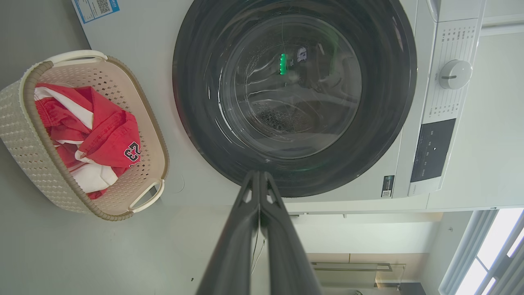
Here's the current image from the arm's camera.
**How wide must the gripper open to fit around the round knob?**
57mm

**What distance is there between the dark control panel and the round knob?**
164mm

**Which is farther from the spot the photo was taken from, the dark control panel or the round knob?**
The dark control panel

